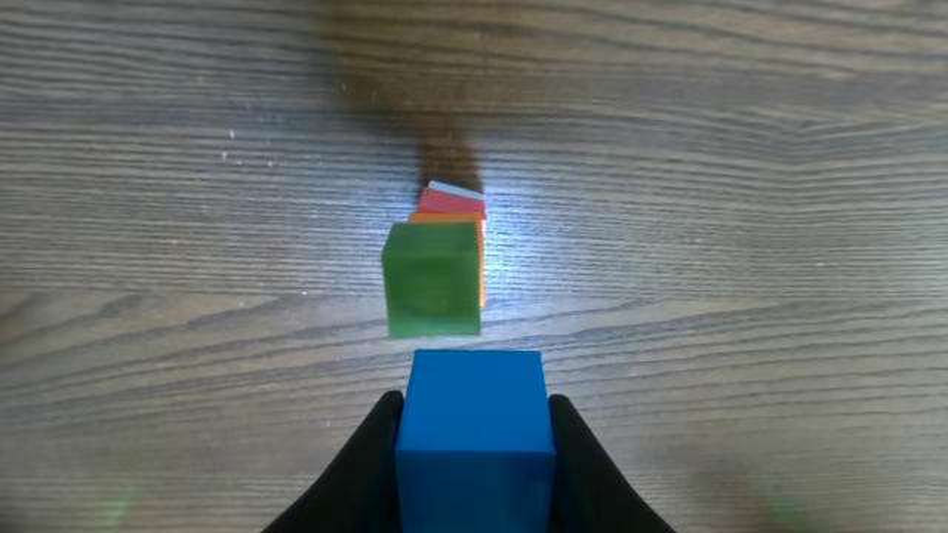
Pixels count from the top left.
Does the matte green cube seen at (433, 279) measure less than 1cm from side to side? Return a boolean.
false

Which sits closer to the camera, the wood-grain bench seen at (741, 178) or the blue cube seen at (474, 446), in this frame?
the blue cube

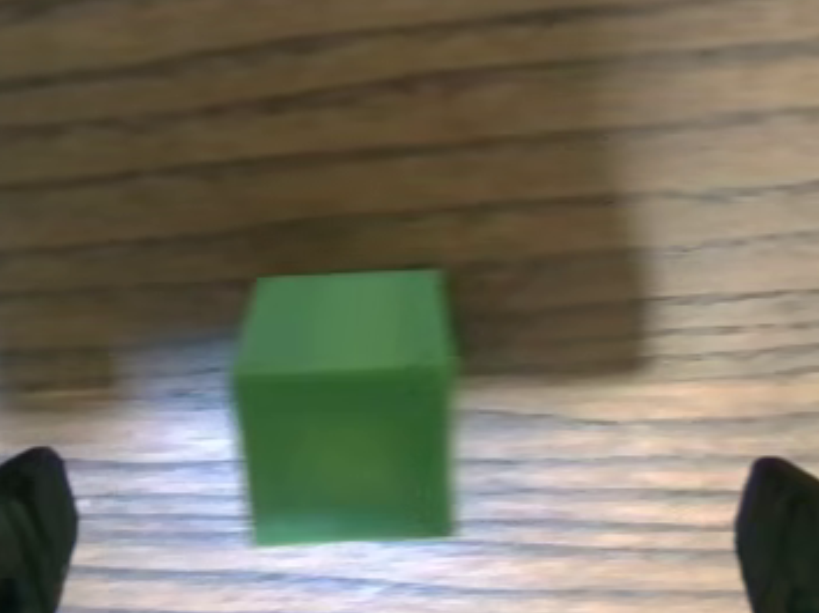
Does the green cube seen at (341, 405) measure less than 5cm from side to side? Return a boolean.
true

